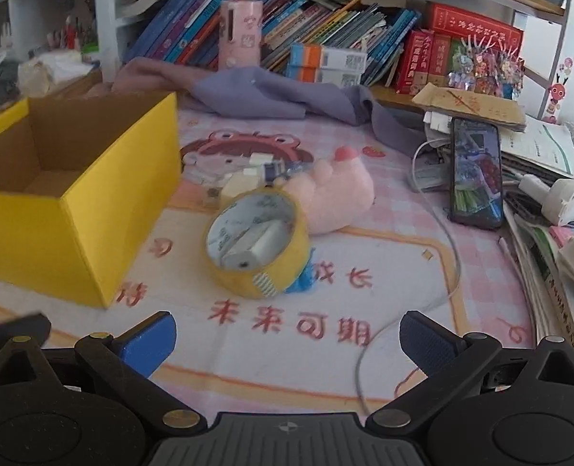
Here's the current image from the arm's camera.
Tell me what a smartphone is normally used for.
A smartphone is normally used for calling, messaging and going online.
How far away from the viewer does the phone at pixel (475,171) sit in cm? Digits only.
42.5
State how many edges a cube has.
Twelve edges.
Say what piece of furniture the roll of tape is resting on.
The roll of tape is resting on a table.
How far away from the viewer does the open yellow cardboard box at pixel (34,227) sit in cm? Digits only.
21.9
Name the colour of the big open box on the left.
Yellow.
